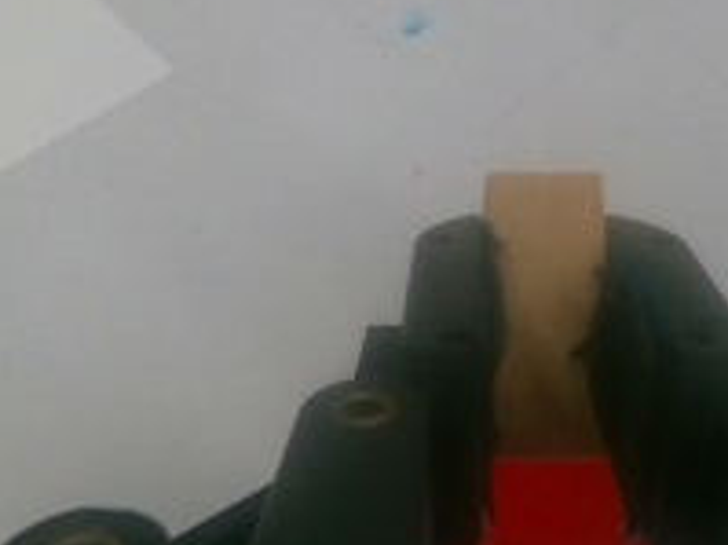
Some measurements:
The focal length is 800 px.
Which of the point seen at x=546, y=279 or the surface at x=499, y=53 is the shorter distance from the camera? point seen at x=546, y=279
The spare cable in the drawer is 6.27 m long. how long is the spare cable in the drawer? The spare cable is 6.27 m long.
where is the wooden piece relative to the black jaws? The wooden piece is between the two black jaws.
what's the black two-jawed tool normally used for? Gripping and holding objects
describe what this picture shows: A black gripper holds a light wooden piece with a red part at its lower end, over a pale surface with a white sheet in the upper left corner.
